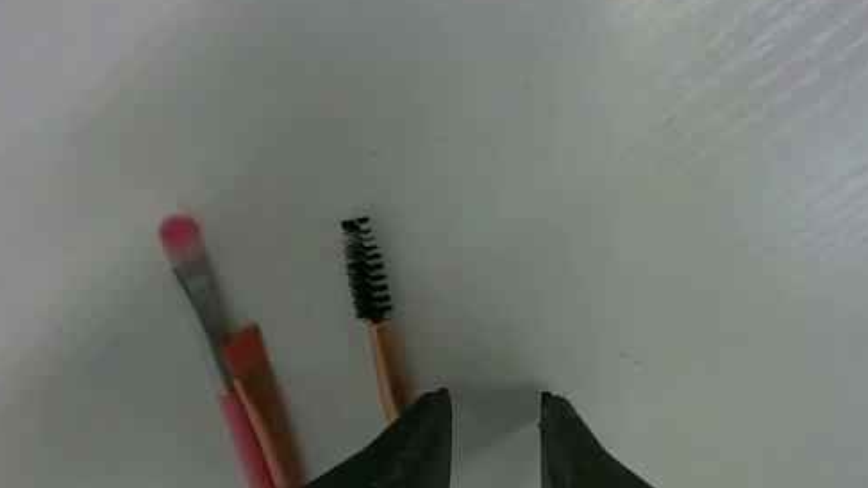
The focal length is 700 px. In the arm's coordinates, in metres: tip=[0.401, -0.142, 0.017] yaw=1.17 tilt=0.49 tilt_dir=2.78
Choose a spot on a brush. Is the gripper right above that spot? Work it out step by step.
Brush: at (370, 295)
Going straight down, the gripper lands at: (496, 392)
Gap right in the picture ≈ -0.025 m
Gap up in the picture ≈ 0.024 m
Picture right, in the arm's axes = (cos(yaw), sin(yaw)) = (cos(1.17), sin(1.17)) = (0.390, 0.921)
Picture up, in the arm's axes = (-sin(yaw), cos(yaw)) = (-0.921, 0.390)
Move = gap right × picture right + gap up × picture up = -0.025 × (0.390, 0.921) + 0.024 × (-0.921, 0.390) = (-0.032, -0.014) m
New position = tip + move = (0.401, -0.142) + (-0.032, -0.014) = (0.369, -0.156) m
Distance to move = √((-0.032)² + (-0.014)²) = 0.035 m
Lined up (within 0.02 m)? 0.035 ≥ 0.02, so no
